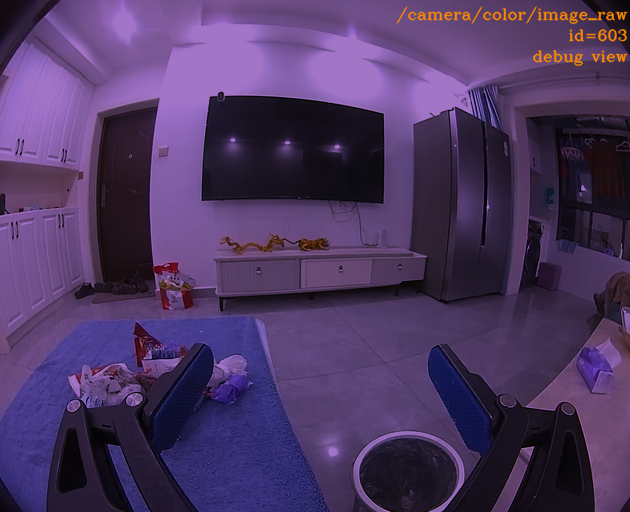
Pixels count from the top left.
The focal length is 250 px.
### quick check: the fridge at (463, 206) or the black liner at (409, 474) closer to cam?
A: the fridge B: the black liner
B

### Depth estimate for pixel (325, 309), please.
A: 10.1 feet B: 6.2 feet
B

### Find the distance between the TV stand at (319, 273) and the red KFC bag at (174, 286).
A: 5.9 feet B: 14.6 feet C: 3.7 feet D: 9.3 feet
C

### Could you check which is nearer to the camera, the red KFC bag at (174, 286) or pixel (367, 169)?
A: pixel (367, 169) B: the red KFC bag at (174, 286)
B

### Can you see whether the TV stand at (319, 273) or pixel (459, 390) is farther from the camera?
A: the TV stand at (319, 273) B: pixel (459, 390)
A

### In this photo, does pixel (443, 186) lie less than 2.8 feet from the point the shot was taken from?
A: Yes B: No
B

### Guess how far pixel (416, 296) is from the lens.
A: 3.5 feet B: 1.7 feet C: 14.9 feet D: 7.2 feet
D

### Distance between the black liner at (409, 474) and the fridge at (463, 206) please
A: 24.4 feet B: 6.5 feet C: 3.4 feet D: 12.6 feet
B

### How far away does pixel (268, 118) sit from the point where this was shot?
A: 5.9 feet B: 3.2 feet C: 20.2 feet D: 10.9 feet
A

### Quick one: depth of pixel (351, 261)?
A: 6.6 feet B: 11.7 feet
A

